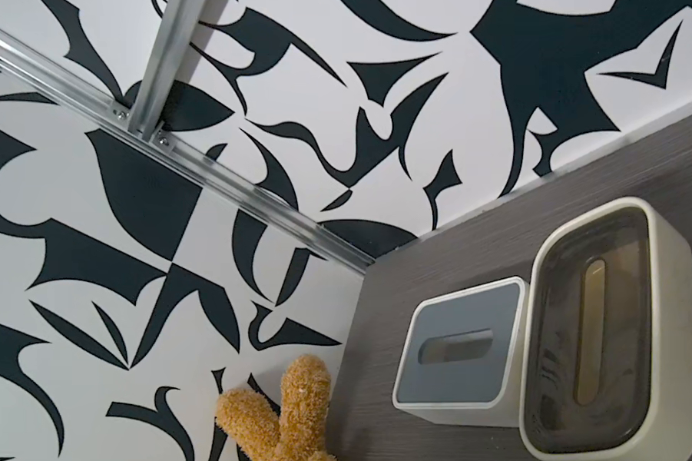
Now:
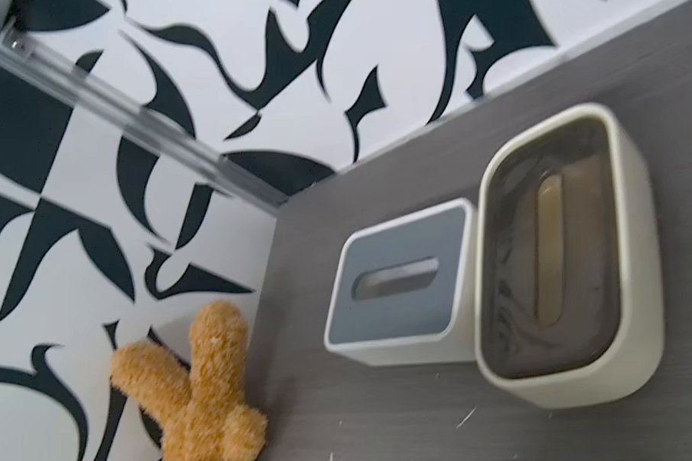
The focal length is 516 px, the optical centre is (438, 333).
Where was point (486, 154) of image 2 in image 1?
[541, 236]
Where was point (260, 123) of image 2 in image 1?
[351, 197]
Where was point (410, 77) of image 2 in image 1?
[481, 159]
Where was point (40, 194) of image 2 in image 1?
[171, 261]
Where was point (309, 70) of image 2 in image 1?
[393, 154]
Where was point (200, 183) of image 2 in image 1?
[300, 247]
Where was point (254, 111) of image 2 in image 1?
[346, 188]
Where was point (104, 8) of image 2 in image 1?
[230, 111]
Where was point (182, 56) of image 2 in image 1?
[288, 146]
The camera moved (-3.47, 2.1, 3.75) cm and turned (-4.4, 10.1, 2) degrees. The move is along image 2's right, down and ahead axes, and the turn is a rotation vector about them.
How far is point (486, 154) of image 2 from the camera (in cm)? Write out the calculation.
In image 1: (541, 236)
Lens distortion: small, but non-square pixels can throw off triangulation
Depth by eye: about 54.4 cm
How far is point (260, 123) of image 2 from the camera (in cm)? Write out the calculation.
In image 1: (351, 197)
Lens distortion: small, but non-square pixels can throw off triangulation
Depth by eye: about 71.7 cm
